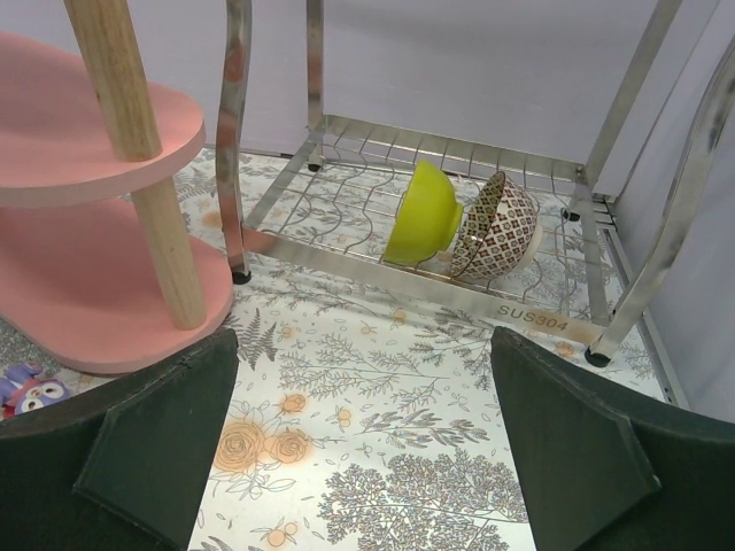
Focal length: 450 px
After flipping this image so left swaps with right, is the purple bunny toy on the right or left?
Right.
If this image were projected onto a see-through screen, is the purple bunny toy on the left or right for viewers behind the screen?
Right.
